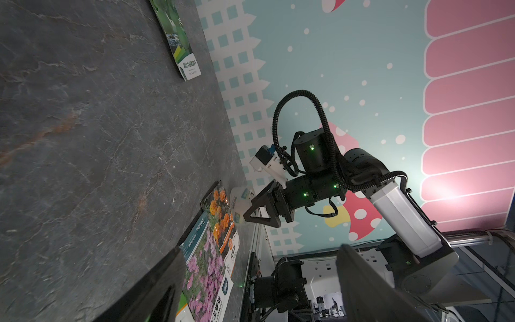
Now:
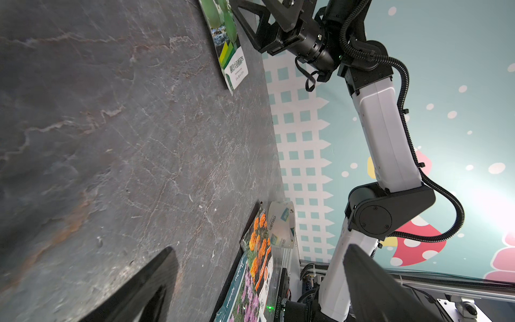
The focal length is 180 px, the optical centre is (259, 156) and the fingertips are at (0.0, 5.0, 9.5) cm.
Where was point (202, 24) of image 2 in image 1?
[156, 30]
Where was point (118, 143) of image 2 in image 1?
[94, 89]
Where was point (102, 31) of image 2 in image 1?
[82, 19]
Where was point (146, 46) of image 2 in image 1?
[112, 35]
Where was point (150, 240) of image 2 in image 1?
[119, 162]
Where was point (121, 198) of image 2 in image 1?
[97, 124]
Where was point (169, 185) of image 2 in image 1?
[132, 130]
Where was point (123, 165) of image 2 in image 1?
[98, 104]
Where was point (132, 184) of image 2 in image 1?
[104, 118]
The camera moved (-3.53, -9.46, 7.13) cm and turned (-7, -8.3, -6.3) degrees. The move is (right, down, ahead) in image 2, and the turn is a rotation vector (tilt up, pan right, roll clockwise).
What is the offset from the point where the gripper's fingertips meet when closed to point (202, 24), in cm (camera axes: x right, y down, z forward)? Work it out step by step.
Same point in image 1: (156, 30)
Lens distortion: small, but non-square pixels can throw off triangulation
Depth by eye ≈ 22.1 cm
Right of the camera ≈ -7.1 cm
Down from the camera ≈ -15.2 cm
Offset = (right, down, depth) - fingertips = (-7.1, -15.2, 22.1) - (0.0, 5.0, 9.5) = (-7.1, -20.2, 12.6) cm
Is that point where the fingertips would close? no
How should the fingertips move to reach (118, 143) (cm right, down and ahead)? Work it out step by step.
Same point in image 1: (94, 89)
Lens distortion: small
Corrected for the turn = (94, 89) rotated by (7, 8.3, 6.3) degrees = (138, 56)
Parallax in y = 56 - 143 = -87 px
Pixels from centre = 56 - 156 = -100 px
Depth = (focal length · move down - pixels from centre · move ahead) / parallax = (180 · (-9.46) - (-100) · 7.13) / (-87) = (-1702.8 - (-713)) / (-87) = -989.8 / (-87) = 11.4 cm
Right of the camera = (x - centre x) · depth / focal length = (118 - 259) · 11.4 / 180 = -8.9 cm
Down from the camera = (y - centre y) · depth / focal length = (143 - 156) · 11.4 / 180 = -0.8 cm
Offset = (right, down, depth) - fingertips = (-8.9, -0.8, 11.4) - (0.0, 5.0, 9.5) = (-8.9, -5.8, 1.9) cm
Is that point where the fingertips would close? no
